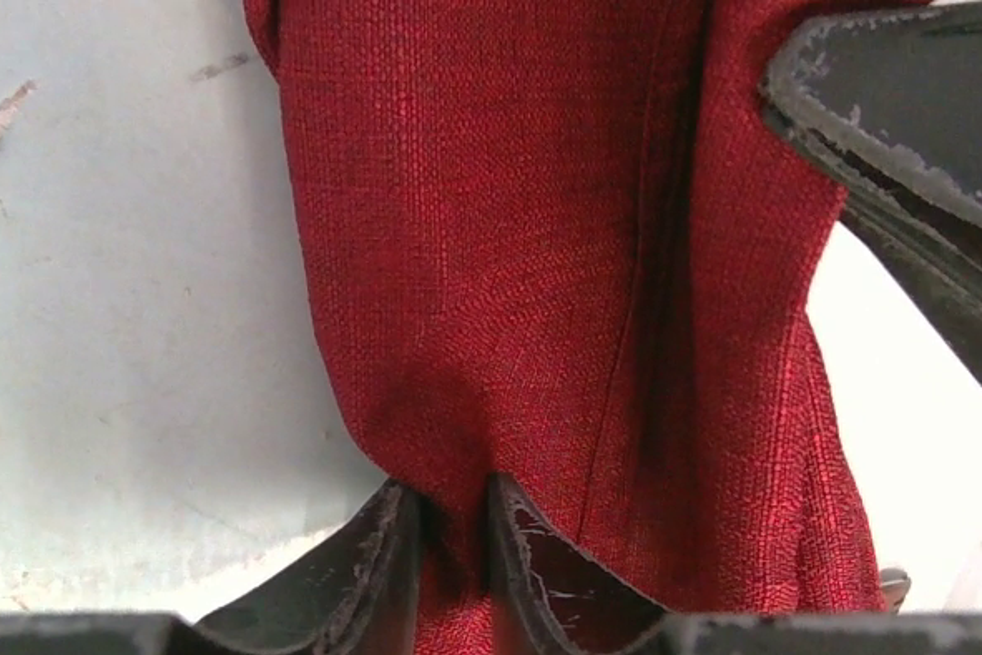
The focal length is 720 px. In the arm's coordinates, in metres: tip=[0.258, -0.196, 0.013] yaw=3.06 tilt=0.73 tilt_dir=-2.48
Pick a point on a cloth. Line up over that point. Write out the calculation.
Cloth: at (565, 220)
Spot straight below the gripper: (446, 487)
Gap right in the picture ≈ 0.025 m
Gap up in the picture ≈ 0.053 m
Picture right, in the arm's axes = (cos(yaw), sin(yaw)) = (cos(3.06), sin(3.06)) = (-0.997, 0.082)
Picture up, in the arm's axes = (-sin(yaw), cos(yaw)) = (-0.082, -0.997)
Move = gap right × picture right + gap up × picture up = 0.025 × (-0.997, 0.082) + 0.053 × (-0.082, -0.997) = (-0.029, -0.051) m
Goal = tip + move = (0.258, -0.196) + (-0.029, -0.051) = (0.229, -0.247) m
Length of the move = √((-0.029)² + (-0.051)²) = 0.059 m
Lined up before the move (within 0.02 m)? 0.059 ≥ 0.02, so no
